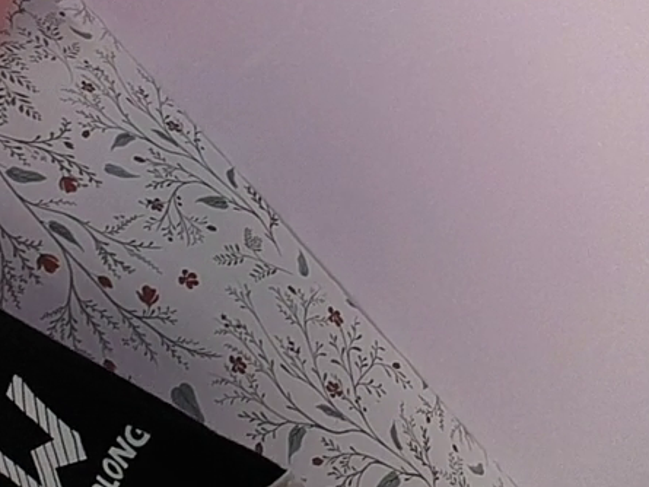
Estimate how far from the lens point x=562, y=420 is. 43.3 centimeters.
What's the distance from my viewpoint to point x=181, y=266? 36.6 centimeters.
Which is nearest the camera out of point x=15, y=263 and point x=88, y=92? Point x=15, y=263.
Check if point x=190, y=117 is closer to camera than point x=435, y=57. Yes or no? No.
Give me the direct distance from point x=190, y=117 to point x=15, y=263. 26.0 centimeters.
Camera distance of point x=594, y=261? 37.4 centimeters.
